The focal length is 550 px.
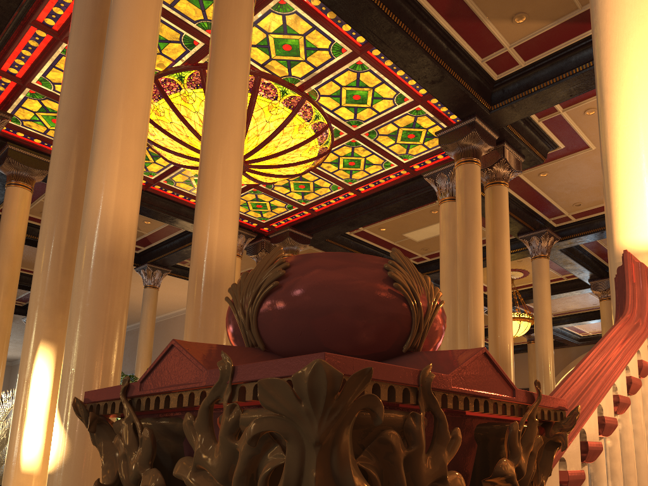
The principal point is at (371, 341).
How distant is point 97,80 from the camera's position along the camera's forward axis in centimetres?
453

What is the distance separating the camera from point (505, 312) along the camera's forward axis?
25.7 ft

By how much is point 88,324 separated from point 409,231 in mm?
9391

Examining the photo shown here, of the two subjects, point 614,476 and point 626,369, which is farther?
point 626,369

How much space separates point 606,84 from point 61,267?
3822 mm

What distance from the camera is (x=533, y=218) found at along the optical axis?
11301mm

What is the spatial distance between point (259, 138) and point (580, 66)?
13.9 ft

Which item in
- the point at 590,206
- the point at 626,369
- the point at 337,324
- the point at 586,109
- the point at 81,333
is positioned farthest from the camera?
the point at 590,206

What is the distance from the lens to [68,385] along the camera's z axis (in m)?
3.41

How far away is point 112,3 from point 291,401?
474 centimetres

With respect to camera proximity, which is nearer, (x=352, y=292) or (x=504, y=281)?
(x=352, y=292)

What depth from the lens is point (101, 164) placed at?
3.70 m

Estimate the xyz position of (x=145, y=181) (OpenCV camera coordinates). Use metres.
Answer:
(-4.07, -2.89, 9.98)

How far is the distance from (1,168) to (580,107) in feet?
28.4

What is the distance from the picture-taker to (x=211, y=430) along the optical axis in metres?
0.51

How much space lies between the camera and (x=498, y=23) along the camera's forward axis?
6.29 meters

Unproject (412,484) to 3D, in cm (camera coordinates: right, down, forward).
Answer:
(4, 13, 50)

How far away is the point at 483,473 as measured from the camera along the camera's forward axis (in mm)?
671

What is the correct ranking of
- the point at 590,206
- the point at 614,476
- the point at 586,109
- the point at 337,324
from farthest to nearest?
1. the point at 590,206
2. the point at 586,109
3. the point at 614,476
4. the point at 337,324

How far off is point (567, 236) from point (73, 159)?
9.99 m

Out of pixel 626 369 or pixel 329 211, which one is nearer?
pixel 626 369

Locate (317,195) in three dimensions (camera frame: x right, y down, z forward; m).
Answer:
(-0.98, -2.76, 10.47)

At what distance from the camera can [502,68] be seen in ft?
23.1
